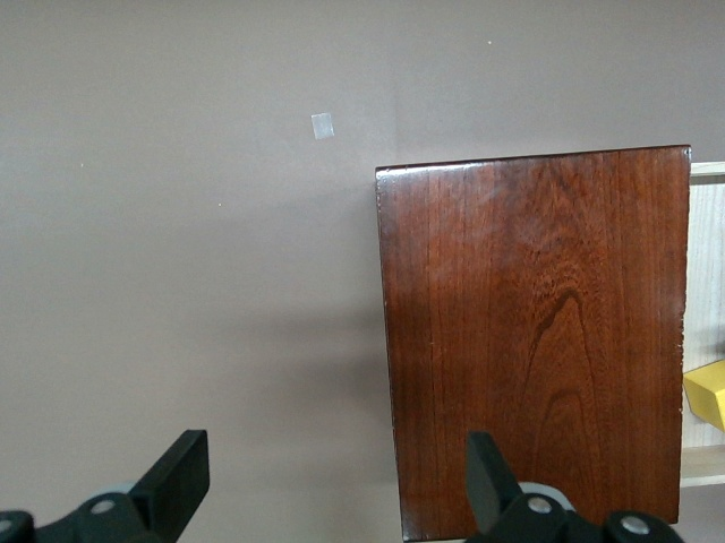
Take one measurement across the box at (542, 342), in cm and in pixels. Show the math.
Actual span ≈ 25.3 cm
Edges: (388, 354), (682, 333)
Apparent span = √((682 − 388)² + (354 − 333)²) = 295 px
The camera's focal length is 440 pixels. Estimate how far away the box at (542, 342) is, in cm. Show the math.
Distance = focal length × actual span ÷ apparent span = 440 × 25.3 ÷ 295 = 37.7 cm
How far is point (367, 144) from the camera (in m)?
0.555
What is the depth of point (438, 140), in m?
0.553
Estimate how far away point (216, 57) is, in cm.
54.0
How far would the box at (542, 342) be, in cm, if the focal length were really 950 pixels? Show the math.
Distance = focal length × actual span ÷ apparent span = 950 × 25.3 ÷ 295 = 81.5 cm
